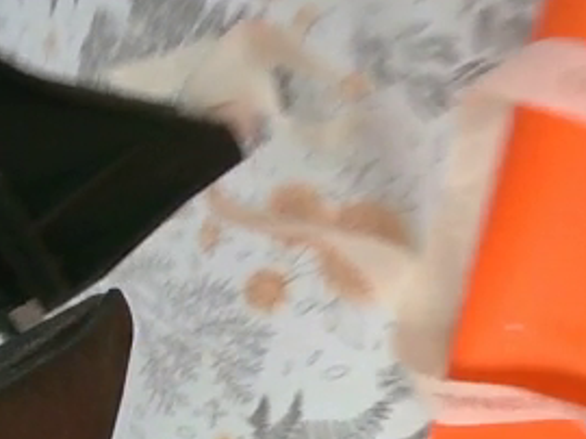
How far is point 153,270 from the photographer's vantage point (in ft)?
1.509

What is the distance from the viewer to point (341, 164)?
405 mm

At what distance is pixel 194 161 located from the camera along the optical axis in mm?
277

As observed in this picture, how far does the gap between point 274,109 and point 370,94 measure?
0.177 ft

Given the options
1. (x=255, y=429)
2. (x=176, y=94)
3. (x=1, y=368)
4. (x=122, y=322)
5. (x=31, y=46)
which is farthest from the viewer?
(x=31, y=46)

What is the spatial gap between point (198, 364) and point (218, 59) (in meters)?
0.158

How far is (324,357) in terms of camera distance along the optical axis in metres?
0.397

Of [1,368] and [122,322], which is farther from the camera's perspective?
[122,322]

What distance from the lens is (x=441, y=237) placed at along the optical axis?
37.2cm

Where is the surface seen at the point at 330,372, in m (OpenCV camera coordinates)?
(0.018, 0.070, 0.394)

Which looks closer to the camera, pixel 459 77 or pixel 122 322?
pixel 122 322

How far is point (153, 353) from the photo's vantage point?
45.3 cm

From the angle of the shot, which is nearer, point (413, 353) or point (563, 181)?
point (563, 181)

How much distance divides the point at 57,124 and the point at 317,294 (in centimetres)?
18.4

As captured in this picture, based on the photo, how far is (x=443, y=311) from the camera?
36.7cm

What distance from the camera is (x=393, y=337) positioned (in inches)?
14.92

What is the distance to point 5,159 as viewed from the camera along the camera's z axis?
239 mm

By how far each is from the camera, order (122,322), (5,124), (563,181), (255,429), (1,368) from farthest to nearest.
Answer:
(255,429) > (563,181) > (5,124) > (122,322) > (1,368)

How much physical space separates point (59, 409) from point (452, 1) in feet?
1.015

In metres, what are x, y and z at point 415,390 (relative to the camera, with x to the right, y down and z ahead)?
(0.054, 0.074, 0.370)

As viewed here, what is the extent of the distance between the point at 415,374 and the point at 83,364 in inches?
10.16

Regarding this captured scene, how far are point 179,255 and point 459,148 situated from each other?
161mm

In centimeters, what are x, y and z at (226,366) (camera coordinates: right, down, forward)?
(-3.2, 7.2, 42.6)
